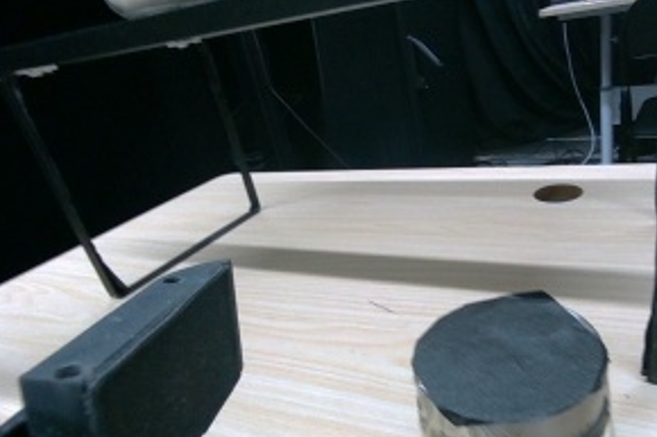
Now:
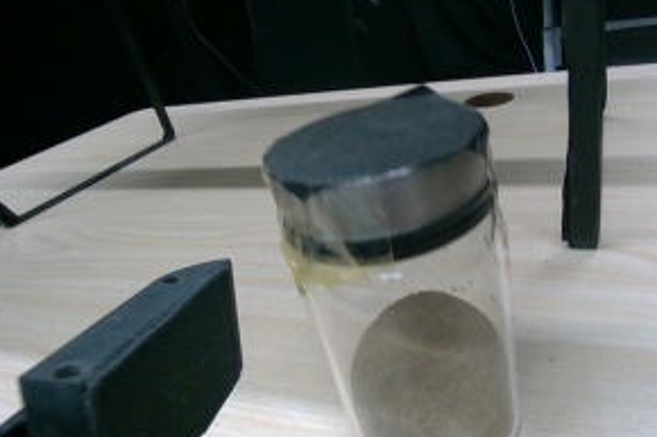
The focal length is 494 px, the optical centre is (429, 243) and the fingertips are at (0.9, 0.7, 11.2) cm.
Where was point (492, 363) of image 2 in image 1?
out of view
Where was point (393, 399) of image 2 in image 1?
out of view
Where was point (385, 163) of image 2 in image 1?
[529, 403]
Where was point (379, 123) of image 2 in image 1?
[510, 335]
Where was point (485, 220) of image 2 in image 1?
out of view
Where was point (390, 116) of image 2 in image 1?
[518, 326]
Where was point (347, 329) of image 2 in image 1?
out of view
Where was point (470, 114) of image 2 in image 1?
[590, 336]
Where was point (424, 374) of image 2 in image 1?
out of view
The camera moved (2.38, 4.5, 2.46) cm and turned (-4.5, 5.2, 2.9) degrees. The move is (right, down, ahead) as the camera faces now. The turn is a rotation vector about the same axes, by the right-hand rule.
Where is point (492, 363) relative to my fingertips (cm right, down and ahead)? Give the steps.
In image 1: out of view, so can't triangulate
Depth ≈ 13.6 cm
Right of the camera = (x − centre x) × depth / focal length = (492 − 429) × 13.6 / 494 = 1.7 cm
Down from the camera = (y − centre y) × depth / focal length = (363 − 243) × 13.6 / 494 = 3.3 cm
From the fingertips = (right, down, depth) − fingertips = (1.7, 3.3, 13.6) − (0.9, 0.7, 11.2) = (0.8, 2.6, 2.4) cm
Between the fingers? no
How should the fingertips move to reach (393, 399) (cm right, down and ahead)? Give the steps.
In image 1: out of view, so can't triangulate
Depth ≈ 13.3 cm
Right of the camera = (x − centre x) × depth / focal length = (393 − 429) × 13.3 / 494 = -1.0 cm
Down from the camera = (y − centre y) × depth / focal length = (399 − 243) × 13.3 / 494 = 4.2 cm
From the fingertips = (right, down, depth) − fingertips = (-1.0, 4.2, 13.3) − (0.9, 0.7, 11.2) = (-1.9, 3.5, 2.1) cm
Between the fingers? no
